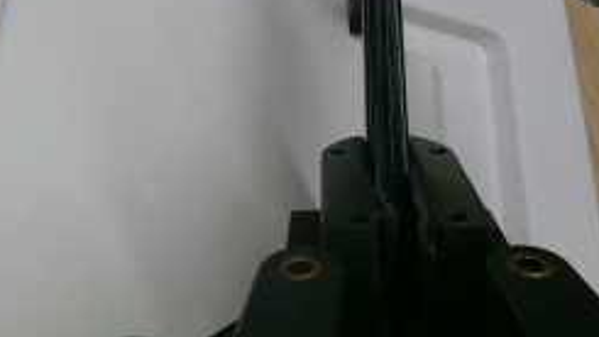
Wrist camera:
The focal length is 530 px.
From the camera, how far is the upright handle located at [380, 35]? Round it. Answer: 10 centimeters
distance from camera to the surface at [431, 286]? Round it. Answer: 8 centimeters
How much distance separates the camera from the surface at [446, 294]? Round it. Answer: 8 centimeters
Of the two, the surface at [387, 69] and the surface at [267, 289], which is closest to the camera? Answer: the surface at [267, 289]
How much distance separates the camera from the surface at [191, 37]? Round it. Answer: 17 centimeters
Find the distance between the surface at [353, 238] and the camera. Round it. Answer: 8 centimeters
Guess how far the surface at [392, 128] is from the lens. Round it. Answer: 10 centimeters
